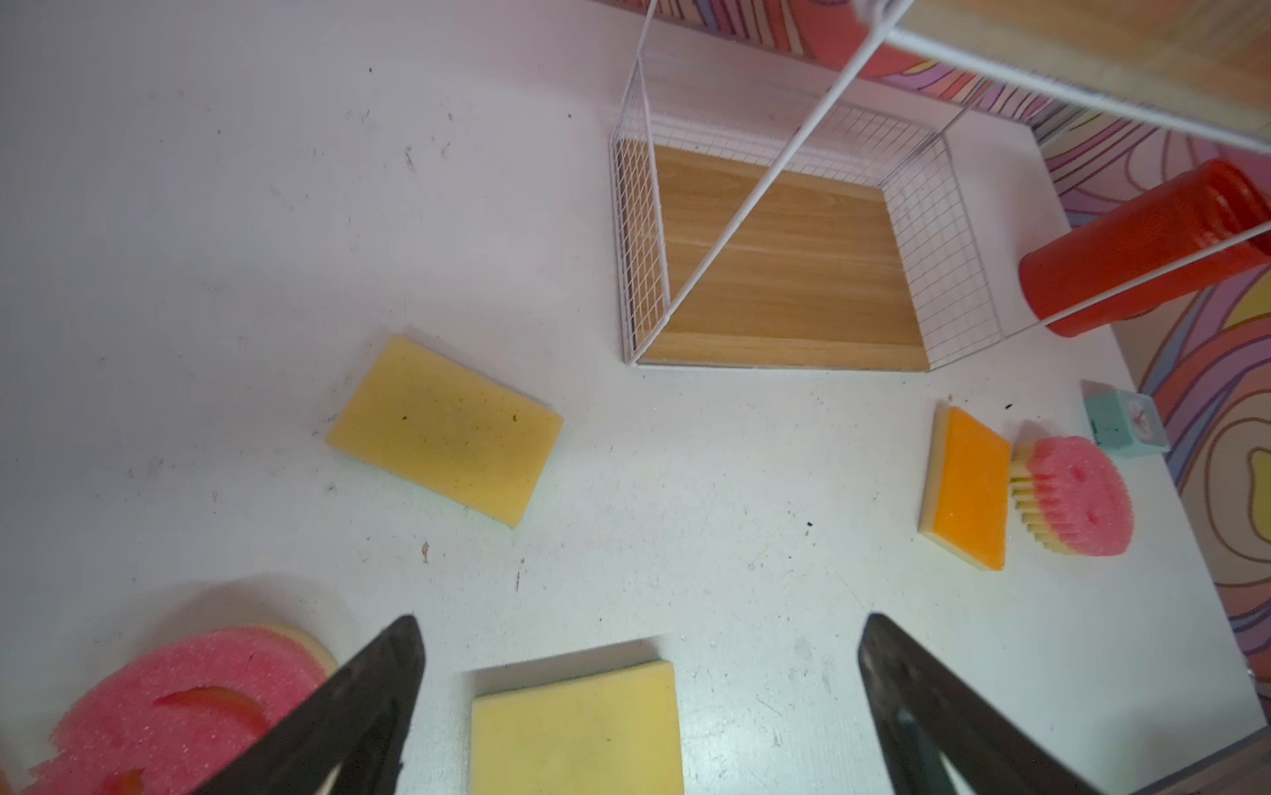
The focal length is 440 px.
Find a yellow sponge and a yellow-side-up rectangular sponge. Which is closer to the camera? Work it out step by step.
Yellow sponge: pixel (968, 468), depth: about 38.8 cm
Yellow-side-up rectangular sponge: pixel (430, 421), depth: about 26.1 cm
Depths: 26.1 < 38.8
Closer to the camera: yellow-side-up rectangular sponge
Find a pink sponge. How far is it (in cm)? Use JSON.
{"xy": [1070, 492], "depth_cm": 38.8}
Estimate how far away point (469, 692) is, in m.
0.247
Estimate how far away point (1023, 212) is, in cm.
56.0
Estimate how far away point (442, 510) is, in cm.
26.8
